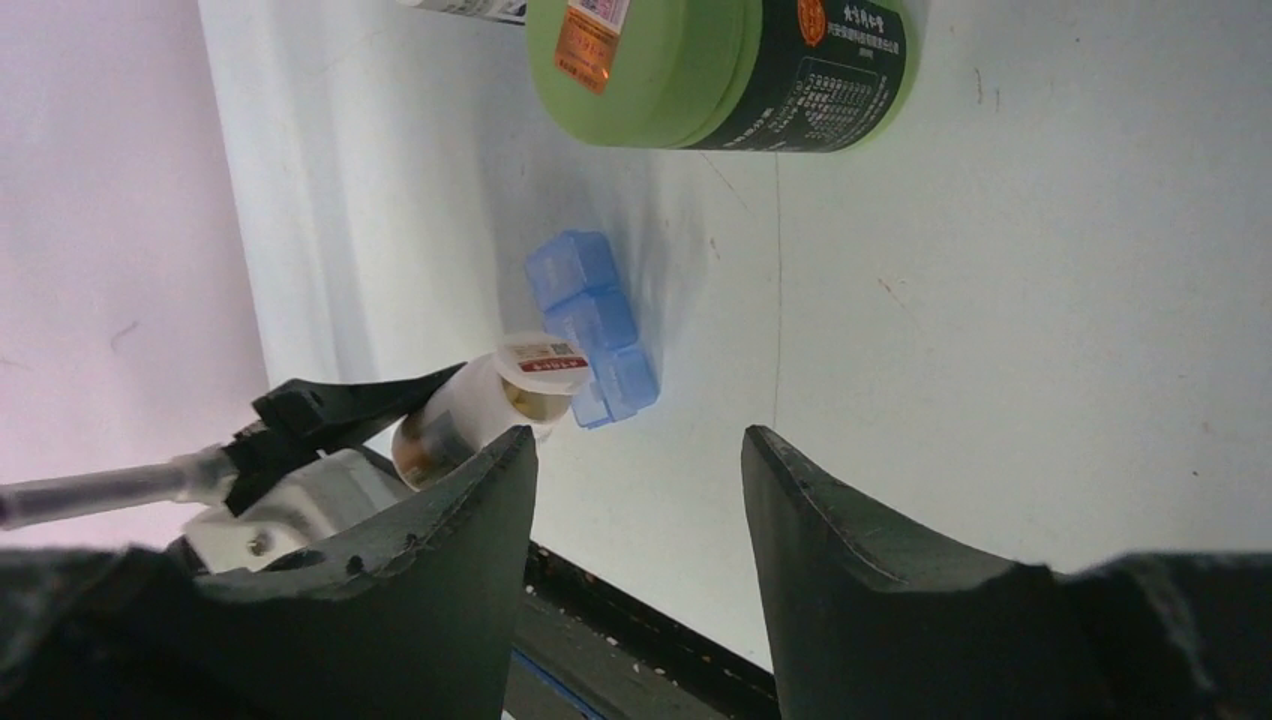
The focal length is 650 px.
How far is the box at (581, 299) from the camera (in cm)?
28.7
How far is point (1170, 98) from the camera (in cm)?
15.2
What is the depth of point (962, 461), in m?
0.205
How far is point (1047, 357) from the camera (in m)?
0.182
